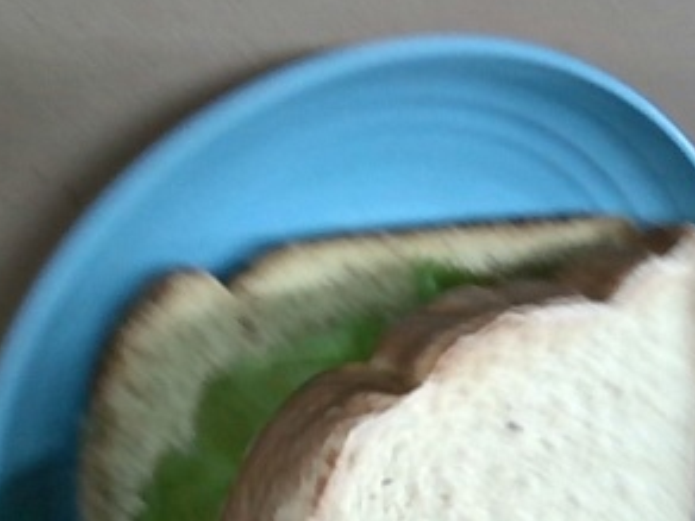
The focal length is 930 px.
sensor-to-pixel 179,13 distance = 19.2 cm
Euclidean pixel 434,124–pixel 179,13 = 6.0 cm
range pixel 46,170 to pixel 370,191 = 7.0 cm
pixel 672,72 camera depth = 24.4 cm
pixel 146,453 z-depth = 19.4 cm
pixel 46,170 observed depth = 18.9 cm
